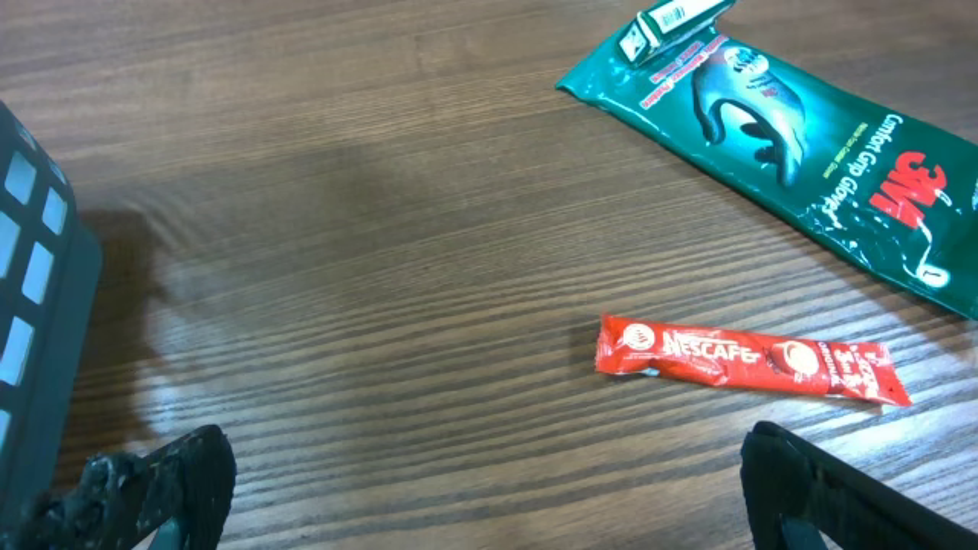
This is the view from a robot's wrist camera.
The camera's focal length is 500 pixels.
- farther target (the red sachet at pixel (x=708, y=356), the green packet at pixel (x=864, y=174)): the green packet
